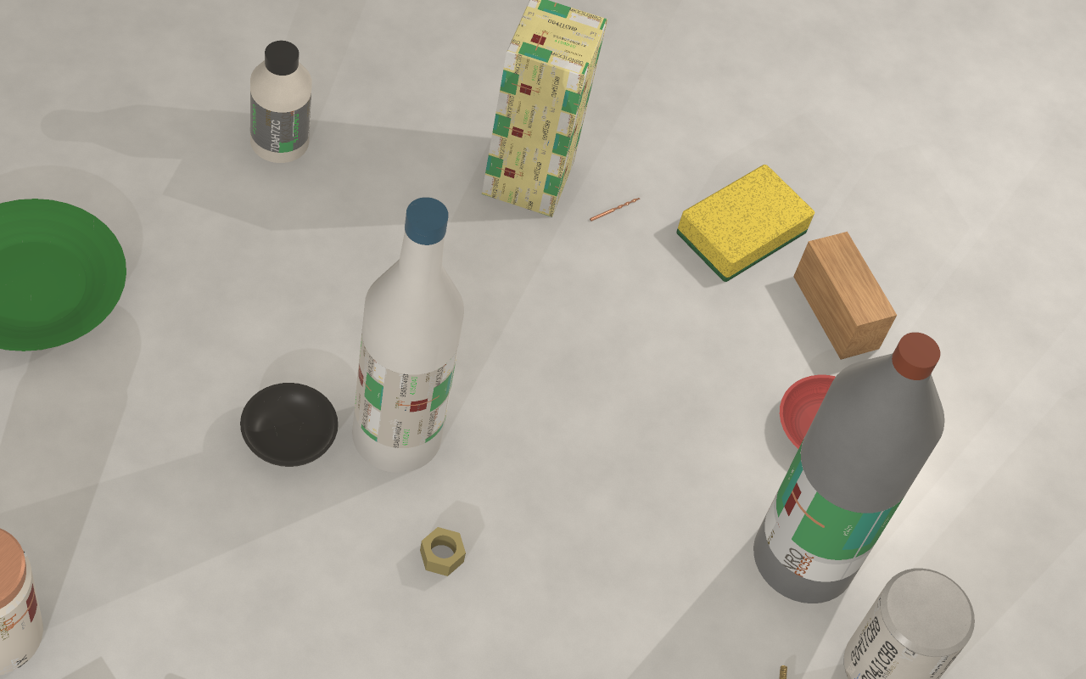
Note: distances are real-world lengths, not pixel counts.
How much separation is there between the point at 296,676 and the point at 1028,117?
0.955 m

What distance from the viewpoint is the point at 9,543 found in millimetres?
1277

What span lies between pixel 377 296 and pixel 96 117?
46.8 cm

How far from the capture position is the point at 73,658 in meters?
1.359

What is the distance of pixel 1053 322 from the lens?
1678 millimetres

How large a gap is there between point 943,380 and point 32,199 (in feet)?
2.725

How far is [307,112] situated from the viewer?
1.624 metres

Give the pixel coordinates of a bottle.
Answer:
(408, 349)

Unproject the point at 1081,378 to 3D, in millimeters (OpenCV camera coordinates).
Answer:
(496, 36, 1645)

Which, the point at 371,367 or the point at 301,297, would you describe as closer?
the point at 371,367

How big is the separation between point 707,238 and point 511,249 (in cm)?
18.0

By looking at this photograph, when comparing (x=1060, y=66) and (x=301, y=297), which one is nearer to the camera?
(x=301, y=297)

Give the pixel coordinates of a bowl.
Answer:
(288, 424)

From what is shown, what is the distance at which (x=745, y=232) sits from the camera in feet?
5.399

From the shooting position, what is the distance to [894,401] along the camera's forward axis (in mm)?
1262

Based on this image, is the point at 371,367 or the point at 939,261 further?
the point at 939,261

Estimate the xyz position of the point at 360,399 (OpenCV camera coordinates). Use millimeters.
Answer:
(-147, 48, 1436)

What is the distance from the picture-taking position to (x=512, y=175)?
1.635 m

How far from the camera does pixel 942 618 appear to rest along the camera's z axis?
1.357 metres
